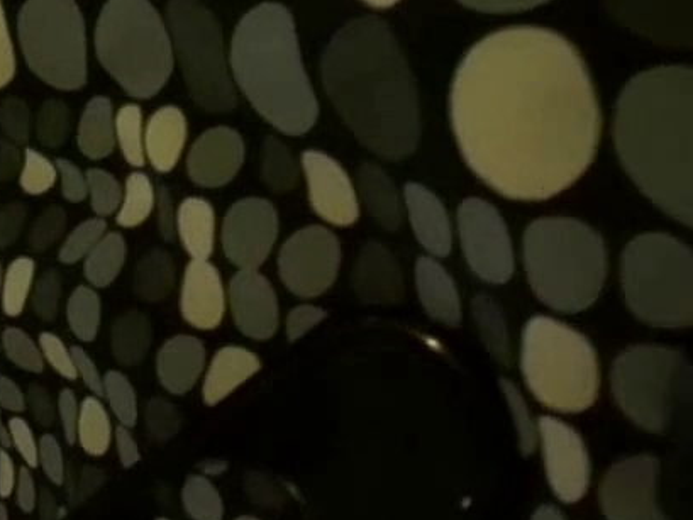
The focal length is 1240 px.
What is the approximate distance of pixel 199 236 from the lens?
0.211 m

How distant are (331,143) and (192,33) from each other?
0.037 m

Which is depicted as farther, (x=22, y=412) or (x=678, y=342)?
(x=22, y=412)

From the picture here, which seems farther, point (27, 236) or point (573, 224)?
point (27, 236)

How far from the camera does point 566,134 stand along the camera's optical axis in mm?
155

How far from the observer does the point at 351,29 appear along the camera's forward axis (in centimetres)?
17.7

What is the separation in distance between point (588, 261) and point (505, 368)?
0.85 inches

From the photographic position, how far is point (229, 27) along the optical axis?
0.199 meters

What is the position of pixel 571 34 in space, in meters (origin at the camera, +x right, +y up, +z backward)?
(0.025, 0.026, -0.152)

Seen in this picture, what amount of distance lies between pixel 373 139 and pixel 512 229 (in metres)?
0.026

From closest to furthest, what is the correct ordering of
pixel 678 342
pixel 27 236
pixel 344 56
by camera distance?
pixel 678 342 < pixel 344 56 < pixel 27 236

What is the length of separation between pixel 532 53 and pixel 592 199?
19 millimetres

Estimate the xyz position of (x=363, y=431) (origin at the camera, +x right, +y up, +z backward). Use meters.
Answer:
(0.002, -0.025, -0.188)

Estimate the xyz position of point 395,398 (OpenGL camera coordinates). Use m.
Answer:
(0.006, -0.020, -0.183)

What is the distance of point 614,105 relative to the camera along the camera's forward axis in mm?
150

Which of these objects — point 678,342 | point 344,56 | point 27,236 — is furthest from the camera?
point 27,236

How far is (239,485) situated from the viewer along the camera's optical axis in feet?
0.695

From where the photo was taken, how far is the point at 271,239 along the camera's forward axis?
199mm

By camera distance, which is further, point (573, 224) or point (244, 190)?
point (244, 190)

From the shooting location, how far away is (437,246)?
6.83 inches

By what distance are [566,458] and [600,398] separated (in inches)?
0.40

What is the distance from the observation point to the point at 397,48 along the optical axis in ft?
0.562

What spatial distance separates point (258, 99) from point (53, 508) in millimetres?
120
